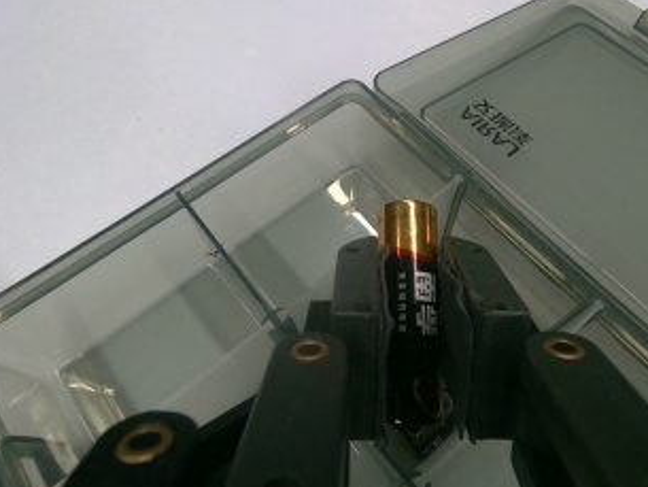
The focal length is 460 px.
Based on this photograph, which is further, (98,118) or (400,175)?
(98,118)

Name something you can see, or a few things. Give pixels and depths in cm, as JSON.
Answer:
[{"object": "black battery", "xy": [413, 311], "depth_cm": 8.9}]

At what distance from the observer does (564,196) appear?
16.6 centimetres

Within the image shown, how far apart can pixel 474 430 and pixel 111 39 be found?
23.1 centimetres

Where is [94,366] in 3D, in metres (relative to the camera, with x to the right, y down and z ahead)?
(-0.073, 0.040, 0.155)

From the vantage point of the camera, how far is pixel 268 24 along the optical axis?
8.67 inches

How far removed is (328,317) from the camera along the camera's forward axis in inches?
3.16

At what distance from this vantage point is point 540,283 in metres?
0.124

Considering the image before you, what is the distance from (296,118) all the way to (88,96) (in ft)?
0.386

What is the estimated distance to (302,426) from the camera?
0.176 feet

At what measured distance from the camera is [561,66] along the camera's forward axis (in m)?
0.193

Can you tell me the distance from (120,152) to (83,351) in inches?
3.19

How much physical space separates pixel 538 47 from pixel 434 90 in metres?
0.055

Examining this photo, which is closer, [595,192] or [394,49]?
[595,192]

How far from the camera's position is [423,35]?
210mm

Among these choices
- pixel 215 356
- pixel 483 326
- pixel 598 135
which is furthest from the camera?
pixel 598 135

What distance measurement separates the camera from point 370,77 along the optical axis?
7.92 inches

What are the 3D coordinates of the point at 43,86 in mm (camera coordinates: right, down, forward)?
(-121, -69, 214)
